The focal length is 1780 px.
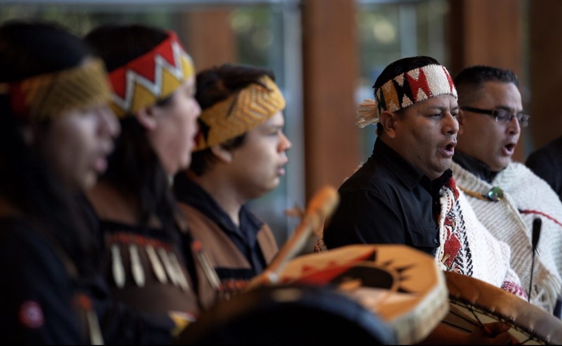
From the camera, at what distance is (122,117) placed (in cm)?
380

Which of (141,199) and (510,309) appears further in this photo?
(510,309)

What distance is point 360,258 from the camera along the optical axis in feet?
12.6

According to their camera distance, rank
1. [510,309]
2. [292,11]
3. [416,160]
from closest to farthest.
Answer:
[510,309], [416,160], [292,11]

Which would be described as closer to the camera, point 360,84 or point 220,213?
point 220,213

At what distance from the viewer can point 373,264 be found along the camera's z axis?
3779mm

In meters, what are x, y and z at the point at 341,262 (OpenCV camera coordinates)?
(0.13, 0.19, 3.86)

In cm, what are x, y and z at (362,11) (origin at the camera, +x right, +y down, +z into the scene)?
(60, -118, 1305)

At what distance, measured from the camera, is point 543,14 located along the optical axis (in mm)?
12844

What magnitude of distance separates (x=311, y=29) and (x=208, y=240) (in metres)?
7.38

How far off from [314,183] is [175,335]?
27.0 ft

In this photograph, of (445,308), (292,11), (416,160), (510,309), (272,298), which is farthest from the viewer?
(292,11)

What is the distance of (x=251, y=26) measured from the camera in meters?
12.1

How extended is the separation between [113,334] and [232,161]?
125 cm

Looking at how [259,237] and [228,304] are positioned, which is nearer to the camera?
[228,304]

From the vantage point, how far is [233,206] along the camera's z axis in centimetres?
470

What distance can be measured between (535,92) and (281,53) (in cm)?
195

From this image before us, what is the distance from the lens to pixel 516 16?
12.4 metres

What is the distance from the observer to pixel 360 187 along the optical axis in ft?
18.8

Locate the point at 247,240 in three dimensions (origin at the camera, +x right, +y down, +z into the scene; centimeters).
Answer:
(-9, 18, 471)

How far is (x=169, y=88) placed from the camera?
3.82 m

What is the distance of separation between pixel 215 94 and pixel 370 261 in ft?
3.01

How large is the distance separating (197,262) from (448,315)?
86cm
